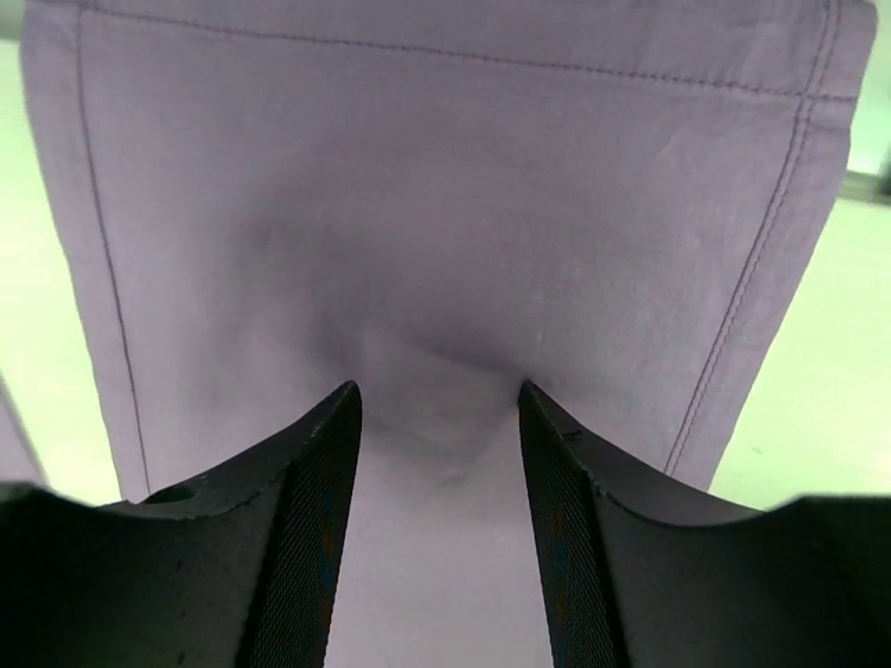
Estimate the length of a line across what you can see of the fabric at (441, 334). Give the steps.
Actual span ≈ 19.1 cm
Edge pixels: (87, 334), (773, 334)
Span in pixels = 773 − 87 = 686 px
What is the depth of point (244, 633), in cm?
6.8
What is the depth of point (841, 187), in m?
0.117
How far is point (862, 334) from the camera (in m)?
0.129
